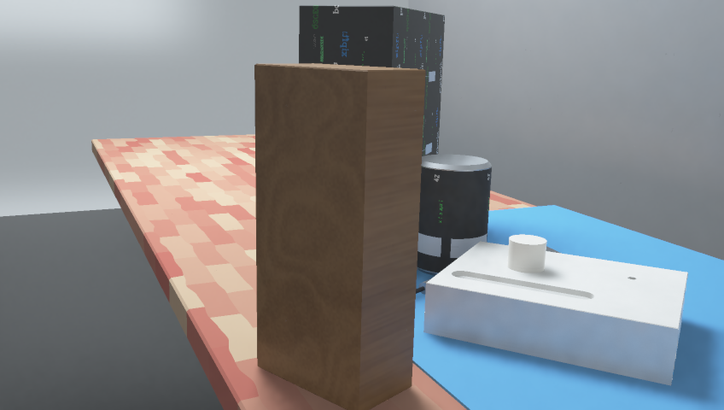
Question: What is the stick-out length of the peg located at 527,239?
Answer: About 2.4 cm

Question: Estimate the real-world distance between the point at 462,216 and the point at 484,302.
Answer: About 15.5 cm

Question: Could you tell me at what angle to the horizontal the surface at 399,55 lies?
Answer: About 90°

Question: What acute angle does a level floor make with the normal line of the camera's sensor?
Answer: About 13°

